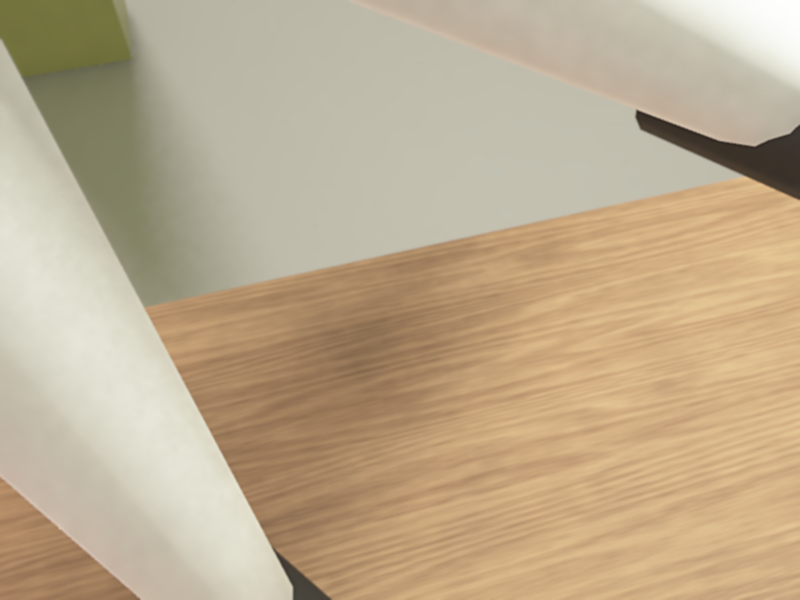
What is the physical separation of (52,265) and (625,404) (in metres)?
0.474

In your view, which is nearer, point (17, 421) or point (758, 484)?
point (17, 421)

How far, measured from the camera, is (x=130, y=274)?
156.6cm

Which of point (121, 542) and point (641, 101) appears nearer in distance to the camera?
point (641, 101)

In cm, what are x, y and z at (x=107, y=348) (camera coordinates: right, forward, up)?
(-5.9, 15.1, -1.0)

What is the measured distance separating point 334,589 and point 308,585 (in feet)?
0.383

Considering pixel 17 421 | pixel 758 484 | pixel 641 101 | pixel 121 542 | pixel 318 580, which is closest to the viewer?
pixel 17 421

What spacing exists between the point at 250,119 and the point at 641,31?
71.54 inches

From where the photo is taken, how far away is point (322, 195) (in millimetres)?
1703

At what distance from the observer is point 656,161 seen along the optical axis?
1758 mm

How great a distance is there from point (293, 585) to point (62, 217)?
26.4 cm

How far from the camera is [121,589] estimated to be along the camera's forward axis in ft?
1.527

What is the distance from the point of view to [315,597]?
34.9cm

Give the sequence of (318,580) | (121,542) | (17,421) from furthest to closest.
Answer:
(318,580) → (121,542) → (17,421)

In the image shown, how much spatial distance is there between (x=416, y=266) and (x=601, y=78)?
0.462 metres

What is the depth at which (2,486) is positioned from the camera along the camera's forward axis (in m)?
0.508

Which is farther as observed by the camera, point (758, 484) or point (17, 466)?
point (758, 484)

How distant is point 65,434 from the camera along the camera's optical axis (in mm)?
155

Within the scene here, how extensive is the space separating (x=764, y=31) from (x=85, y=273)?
15.3 cm

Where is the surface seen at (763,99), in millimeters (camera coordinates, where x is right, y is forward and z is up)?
(91, 188, 50)

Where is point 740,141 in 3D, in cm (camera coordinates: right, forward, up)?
(9.7, 21.5, 4.5)

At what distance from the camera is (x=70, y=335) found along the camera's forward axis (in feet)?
0.458

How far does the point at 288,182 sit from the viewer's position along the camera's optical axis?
1.730 meters
